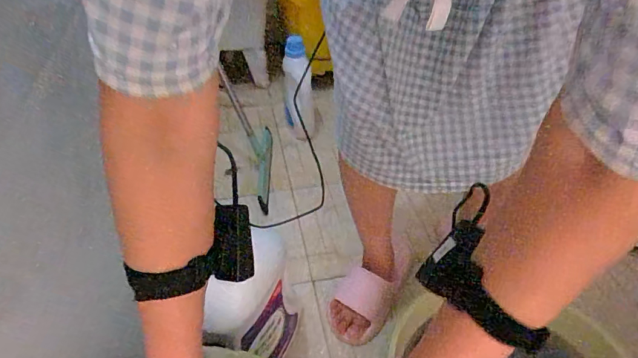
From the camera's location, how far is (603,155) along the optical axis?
24.4 centimetres

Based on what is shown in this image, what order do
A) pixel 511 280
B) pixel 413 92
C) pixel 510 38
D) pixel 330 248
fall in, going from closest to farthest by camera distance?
pixel 511 280 < pixel 510 38 < pixel 413 92 < pixel 330 248

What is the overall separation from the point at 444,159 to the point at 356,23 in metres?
0.252

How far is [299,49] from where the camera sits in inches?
49.30

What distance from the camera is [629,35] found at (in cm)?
20.4

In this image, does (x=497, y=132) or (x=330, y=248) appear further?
(x=330, y=248)

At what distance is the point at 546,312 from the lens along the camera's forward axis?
10.89 inches

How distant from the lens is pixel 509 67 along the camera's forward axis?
557 mm

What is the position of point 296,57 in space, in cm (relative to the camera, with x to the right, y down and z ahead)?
(-6.7, -36.2, 124.9)

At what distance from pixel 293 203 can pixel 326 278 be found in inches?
10.26

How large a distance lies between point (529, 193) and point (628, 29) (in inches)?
4.84

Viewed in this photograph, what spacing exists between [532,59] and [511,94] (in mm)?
52

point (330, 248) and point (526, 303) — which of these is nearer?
point (526, 303)

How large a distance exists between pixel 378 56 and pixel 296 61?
2.426ft

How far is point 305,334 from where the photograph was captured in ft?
2.778

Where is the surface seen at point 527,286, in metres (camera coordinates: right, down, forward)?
(0.140, 0.072, 0.283)

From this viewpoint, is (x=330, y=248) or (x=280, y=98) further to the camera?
(x=280, y=98)

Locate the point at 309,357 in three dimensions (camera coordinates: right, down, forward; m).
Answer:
(-0.018, 0.347, 0.819)

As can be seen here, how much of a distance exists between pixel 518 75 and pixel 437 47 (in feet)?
0.370

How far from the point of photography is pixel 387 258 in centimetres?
86.4

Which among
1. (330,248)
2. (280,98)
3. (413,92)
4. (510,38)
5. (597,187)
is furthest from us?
(280,98)

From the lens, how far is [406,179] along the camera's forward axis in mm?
662

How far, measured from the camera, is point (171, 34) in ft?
0.833
